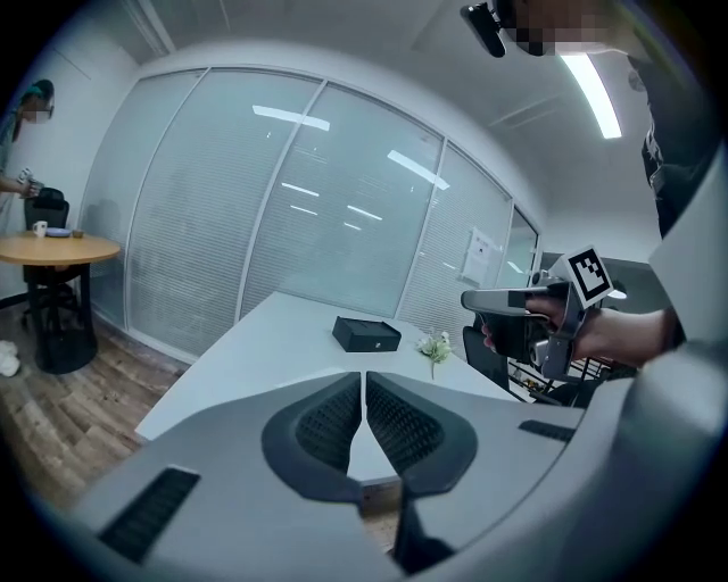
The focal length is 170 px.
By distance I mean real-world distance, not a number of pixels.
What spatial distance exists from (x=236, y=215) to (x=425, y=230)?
1412 millimetres

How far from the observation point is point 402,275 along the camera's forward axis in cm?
134.2

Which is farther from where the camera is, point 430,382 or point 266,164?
point 266,164

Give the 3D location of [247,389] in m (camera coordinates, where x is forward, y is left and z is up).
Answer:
(0.285, 0.237, -0.204)

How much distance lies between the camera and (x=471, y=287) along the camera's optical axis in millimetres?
1632

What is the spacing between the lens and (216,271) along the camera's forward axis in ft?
3.09

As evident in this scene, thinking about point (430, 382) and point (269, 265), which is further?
point (269, 265)

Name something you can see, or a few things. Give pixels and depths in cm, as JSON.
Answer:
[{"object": "black case", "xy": [366, 334], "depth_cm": 62.8}]

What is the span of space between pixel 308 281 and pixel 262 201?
613 millimetres

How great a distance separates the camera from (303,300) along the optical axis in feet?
3.52

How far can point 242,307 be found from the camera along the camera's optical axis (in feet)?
3.36

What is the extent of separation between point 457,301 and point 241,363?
175.6cm

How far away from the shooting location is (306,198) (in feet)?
3.39

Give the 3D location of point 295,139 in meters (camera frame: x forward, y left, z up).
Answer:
(0.926, 0.473, 1.048)

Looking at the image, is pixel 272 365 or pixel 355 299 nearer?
pixel 272 365

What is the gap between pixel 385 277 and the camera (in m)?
1.30

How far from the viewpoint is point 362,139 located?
106.0 cm

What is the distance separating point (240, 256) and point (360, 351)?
969 mm
